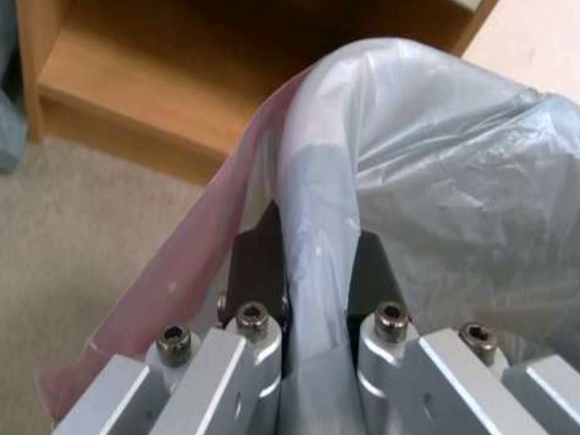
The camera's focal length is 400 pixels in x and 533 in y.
Q1. The spot at pixel (113, 187) or the spot at pixel (262, 43): which one is farther away from the camera?
A1. the spot at pixel (262, 43)

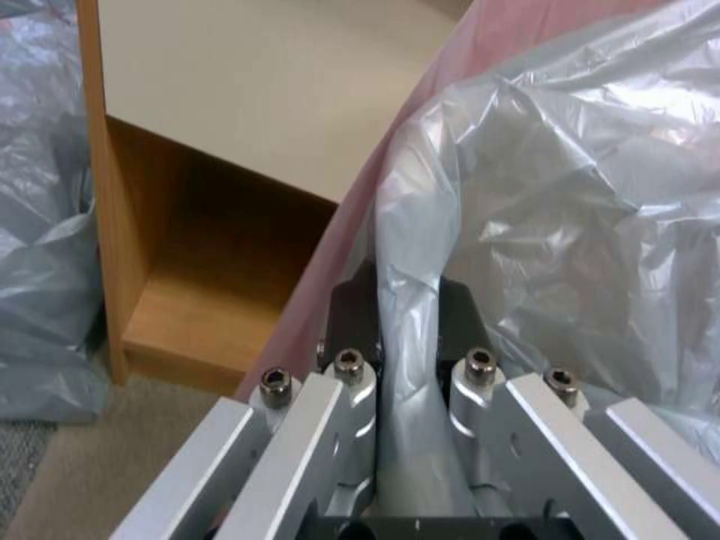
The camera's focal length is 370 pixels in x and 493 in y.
Q2. The spot at pixel (23, 412) or the spot at pixel (421, 426): which one is farther away from the camera?
A2. the spot at pixel (23, 412)

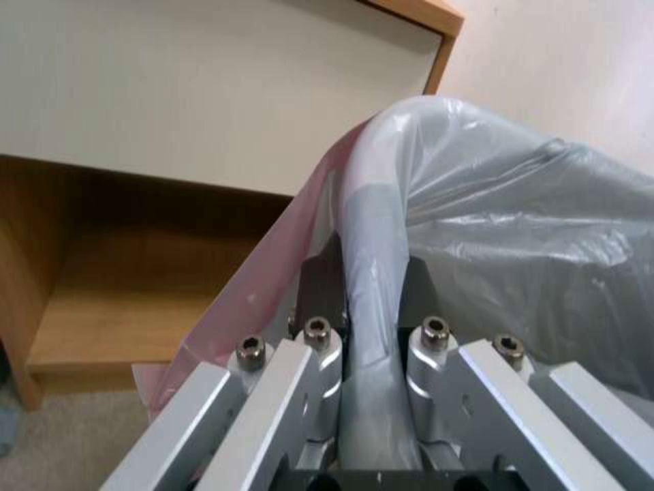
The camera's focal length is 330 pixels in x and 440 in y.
Q3. The spot at pixel (266, 215) or the spot at pixel (197, 162): which one is farther away from the camera?
A3. the spot at pixel (266, 215)

